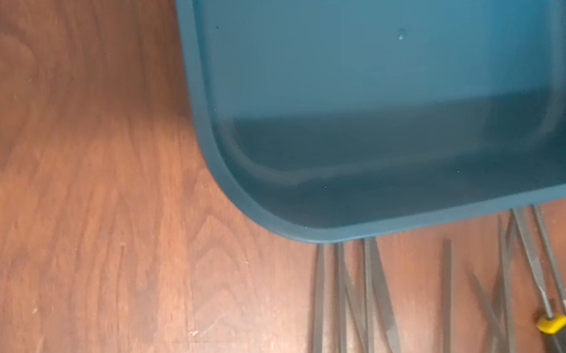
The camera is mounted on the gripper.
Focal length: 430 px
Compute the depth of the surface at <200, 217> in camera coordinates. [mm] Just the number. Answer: 215
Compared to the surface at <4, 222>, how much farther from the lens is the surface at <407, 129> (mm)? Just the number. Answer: 47
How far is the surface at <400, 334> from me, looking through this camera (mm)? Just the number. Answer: 252
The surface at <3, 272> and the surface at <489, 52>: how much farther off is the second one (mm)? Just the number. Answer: 56
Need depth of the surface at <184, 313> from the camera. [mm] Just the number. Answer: 217
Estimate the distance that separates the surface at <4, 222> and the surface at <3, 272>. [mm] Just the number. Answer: 21
